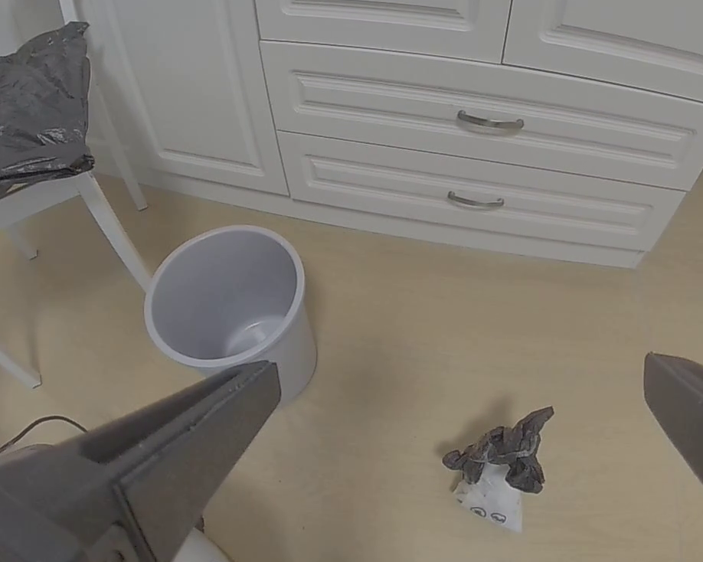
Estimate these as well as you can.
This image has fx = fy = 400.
Measured from the camera, point (665,201) is 0.575 m away.
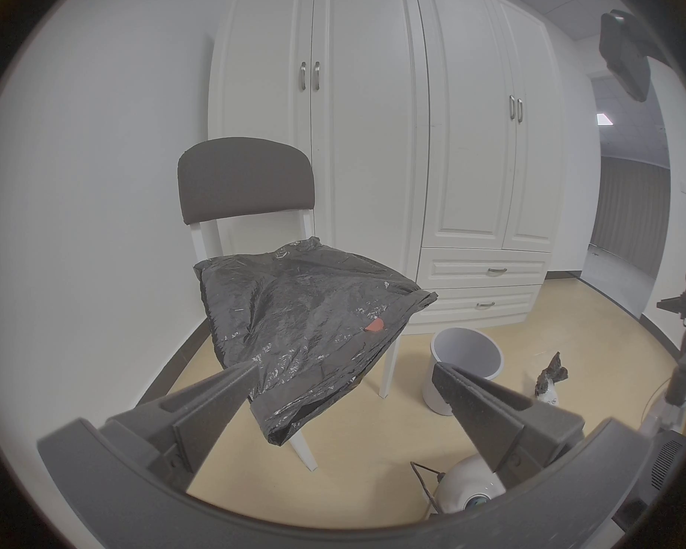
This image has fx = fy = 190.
Measured from the camera, point (325,418) is 0.530 m away.
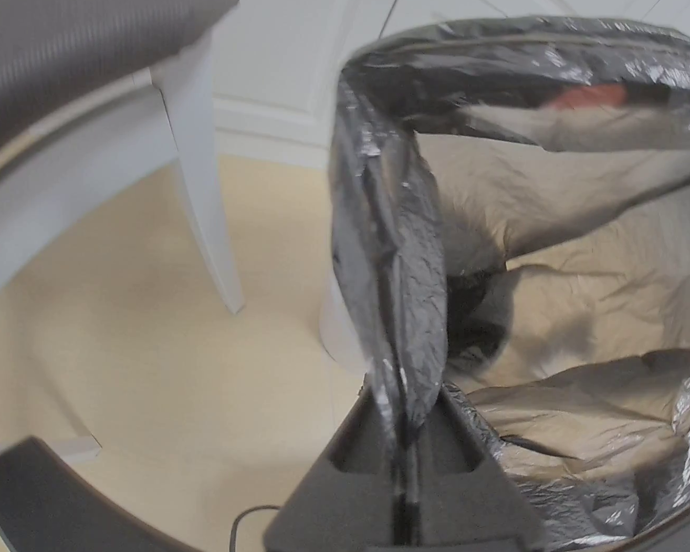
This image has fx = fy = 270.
Measured from the camera, point (251,247) is 0.489 m away.
